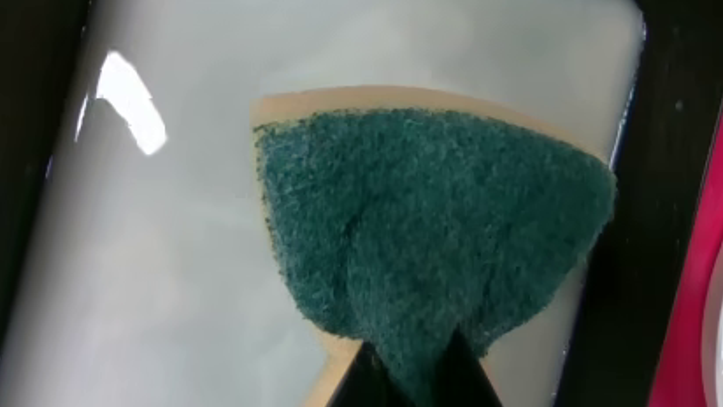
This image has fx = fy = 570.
Q: What depth does the camera see the spot at pixel (350, 6) at (inches)? Answer in JSON.
A: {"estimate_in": 7.0}
Q: How far is the spot at pixel (350, 6) away from the spot at pixel (604, 109) (inches)? Answer in JSON.
A: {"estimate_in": 3.5}
Q: How far does the spot at pixel (476, 48) sit from the spot at pixel (720, 307) (inches)? Answer in JSON.
A: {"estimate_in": 4.9}
Q: How far away does the spot at pixel (476, 48) sit from the point where this was shot (inches)? Answer in JSON.
A: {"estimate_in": 7.0}
